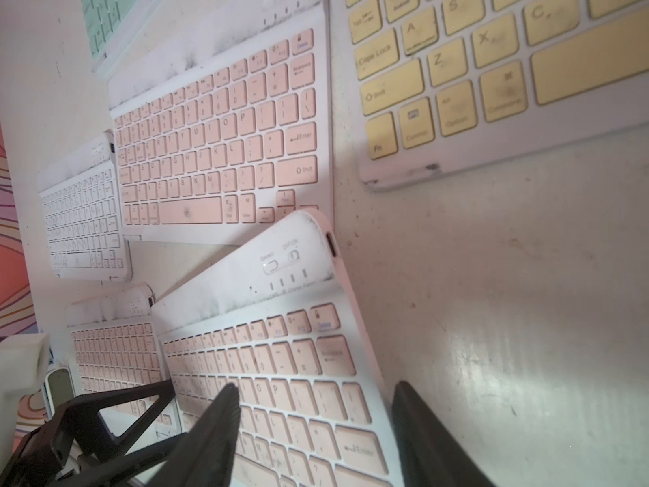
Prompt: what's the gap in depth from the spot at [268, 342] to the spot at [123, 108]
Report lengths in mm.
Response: 115 millimeters

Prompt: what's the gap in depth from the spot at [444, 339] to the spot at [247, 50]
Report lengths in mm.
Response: 45 millimeters

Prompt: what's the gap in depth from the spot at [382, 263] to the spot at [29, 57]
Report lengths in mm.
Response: 237 millimeters

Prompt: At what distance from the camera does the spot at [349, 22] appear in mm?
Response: 146 millimeters

